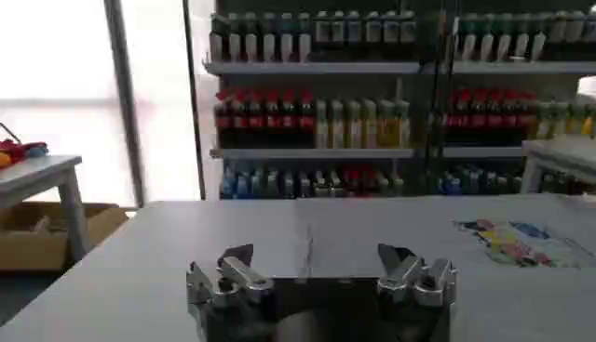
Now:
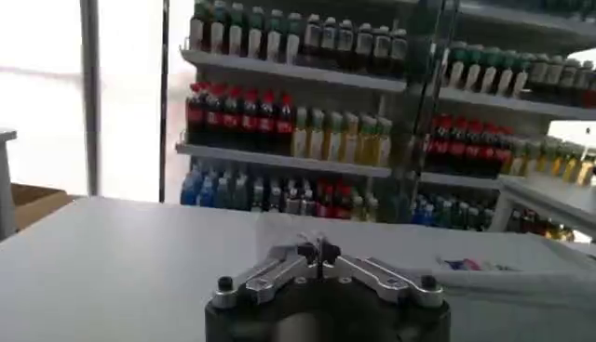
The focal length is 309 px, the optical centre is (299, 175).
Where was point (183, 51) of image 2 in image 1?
[206, 64]
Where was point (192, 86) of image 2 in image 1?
[217, 96]
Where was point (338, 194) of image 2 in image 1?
[364, 179]
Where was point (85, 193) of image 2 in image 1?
[133, 204]
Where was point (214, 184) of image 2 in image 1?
[248, 182]
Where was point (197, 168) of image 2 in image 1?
[231, 170]
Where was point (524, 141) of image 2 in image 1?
[549, 104]
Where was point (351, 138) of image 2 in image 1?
[371, 124]
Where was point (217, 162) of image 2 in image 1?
[248, 162]
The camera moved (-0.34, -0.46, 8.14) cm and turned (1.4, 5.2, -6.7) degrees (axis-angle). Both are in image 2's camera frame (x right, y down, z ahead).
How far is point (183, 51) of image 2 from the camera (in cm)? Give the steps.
In image 1: (206, 64)
Lens distortion: small
With the camera's turn undone = (206, 64) rotated by (-1.4, -5.2, 6.7) degrees = (189, 57)
Shift in x = 189 - 183 = 6 px, too small to triangulate
Estimated depth: about 116.3 cm
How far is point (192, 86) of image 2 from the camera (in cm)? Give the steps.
In image 1: (217, 96)
Lens distortion: small
With the camera's turn undone = (217, 96) rotated by (-1.4, -5.2, 6.7) degrees = (197, 91)
Shift in x = 197 - 192 = 5 px, too small to triangulate
Estimated depth: about 119.0 cm
